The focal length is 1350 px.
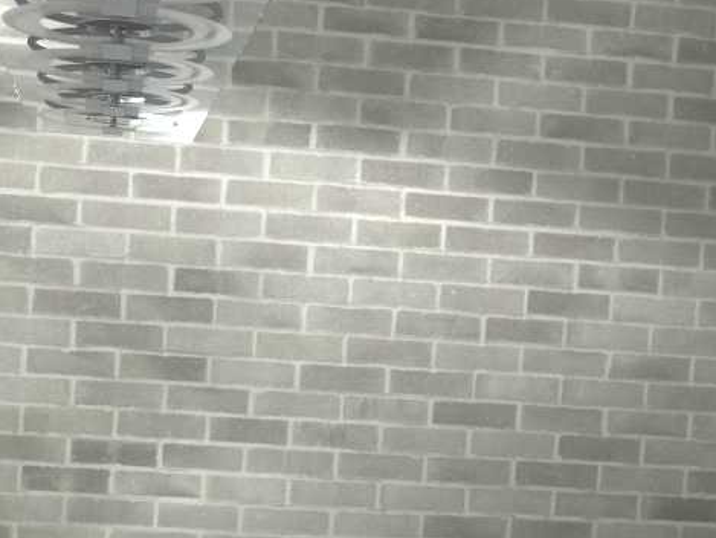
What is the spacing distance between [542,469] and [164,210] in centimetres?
139

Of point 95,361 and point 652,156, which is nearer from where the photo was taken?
point 95,361

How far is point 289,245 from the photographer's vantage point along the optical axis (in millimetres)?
4025

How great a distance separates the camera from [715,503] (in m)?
4.26

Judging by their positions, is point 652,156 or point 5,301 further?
point 652,156

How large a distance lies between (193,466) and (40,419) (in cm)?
47

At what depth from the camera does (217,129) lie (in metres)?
3.99

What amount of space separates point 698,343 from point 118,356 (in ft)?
5.82

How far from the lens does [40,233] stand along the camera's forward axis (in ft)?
12.8

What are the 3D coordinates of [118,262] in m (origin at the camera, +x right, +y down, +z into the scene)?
(-0.70, -0.02, 3.93)

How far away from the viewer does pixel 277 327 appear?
401 cm

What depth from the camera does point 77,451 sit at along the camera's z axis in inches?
153

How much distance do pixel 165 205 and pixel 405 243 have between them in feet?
2.37

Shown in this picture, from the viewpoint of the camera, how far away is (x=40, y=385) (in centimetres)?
388

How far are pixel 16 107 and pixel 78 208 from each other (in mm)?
338

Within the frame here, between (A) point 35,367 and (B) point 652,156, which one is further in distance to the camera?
(B) point 652,156

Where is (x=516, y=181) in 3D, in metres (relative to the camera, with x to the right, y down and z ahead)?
(0.47, -0.26, 4.16)

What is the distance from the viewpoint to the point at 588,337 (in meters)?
4.19

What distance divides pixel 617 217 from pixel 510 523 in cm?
98

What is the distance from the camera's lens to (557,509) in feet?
13.7

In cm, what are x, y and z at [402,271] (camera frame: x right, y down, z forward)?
(13, 1, 409)
